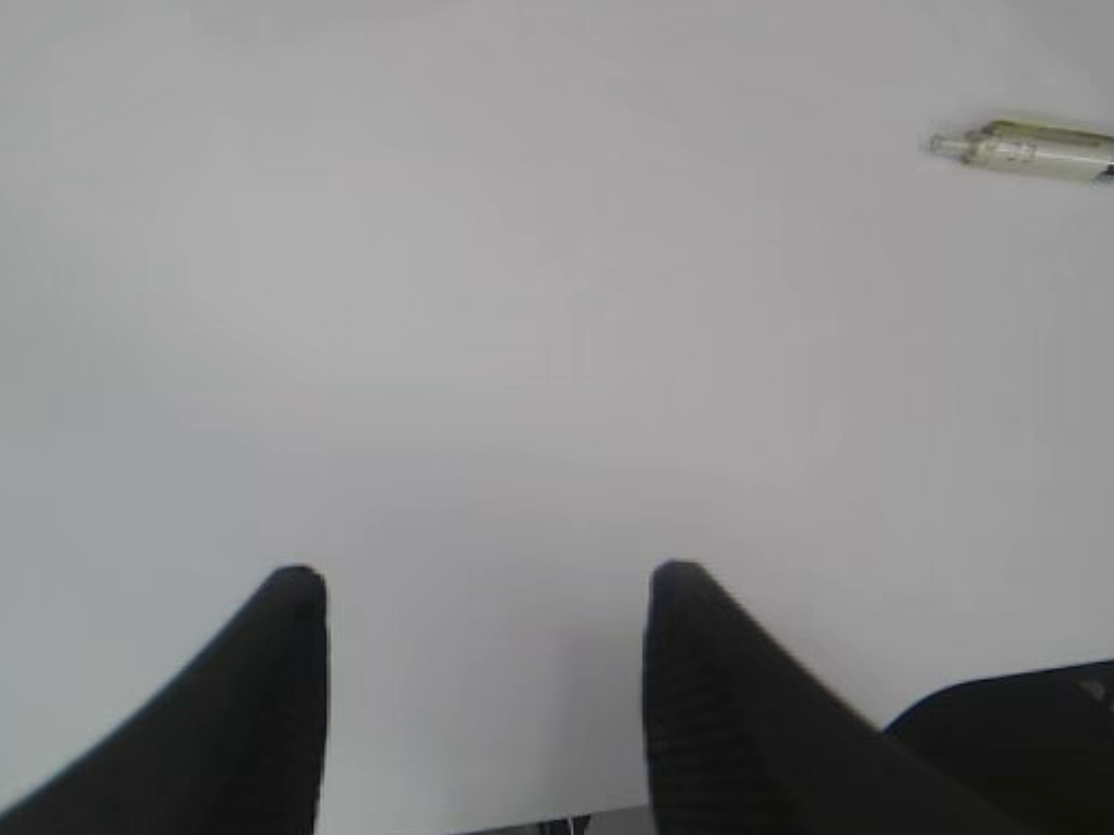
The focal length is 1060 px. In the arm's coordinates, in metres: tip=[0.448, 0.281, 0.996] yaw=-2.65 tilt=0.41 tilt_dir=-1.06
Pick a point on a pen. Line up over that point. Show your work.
Pen: pixel (1022, 148)
Going straight down, the gripper lands at: (485, 486)
Offset right in the picture ≈ 0.170 m
Offset up in the picture ≈ 0.110 m
Picture right, in the arm's axes = (cos(yaw), sin(yaw)) = (cos(-2.65), sin(-2.65)) = (-0.882, -0.472)
Picture up, in the arm's axes = (-sin(yaw), cos(yaw)) = (0.472, -0.882)
Move = offset right × picture right + offset up × picture up = 0.170 × (-0.882, -0.472) + 0.110 × (0.472, -0.882) = (-0.098, -0.177) m
Goal = tip + move = (0.448, 0.281) + (-0.098, -0.177) = (0.350, 0.104) m
Distance to move = √((-0.098)² + (-0.177)²) = 0.202 m
Lined up before moving (within 0.02 m)? 0.202 ≥ 0.02, so no
